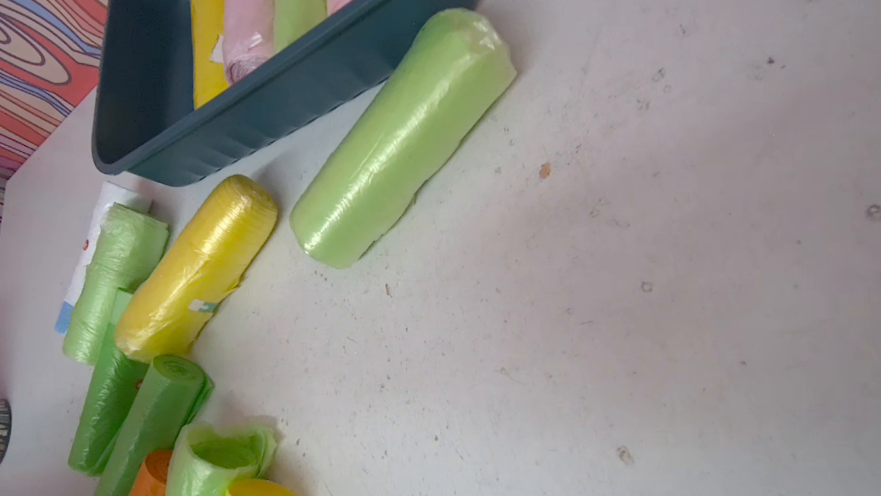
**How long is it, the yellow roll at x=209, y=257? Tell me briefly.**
The estimated length of the yellow roll at x=209, y=257 is 6.4in.

